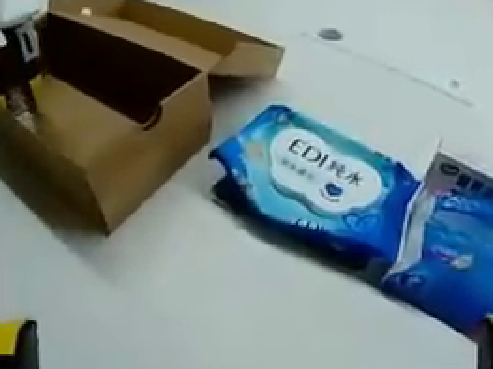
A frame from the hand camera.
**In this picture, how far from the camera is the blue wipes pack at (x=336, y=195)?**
33.7 centimetres

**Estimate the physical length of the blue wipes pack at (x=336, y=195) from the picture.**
17.6 centimetres

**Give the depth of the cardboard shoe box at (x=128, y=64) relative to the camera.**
42.6 centimetres

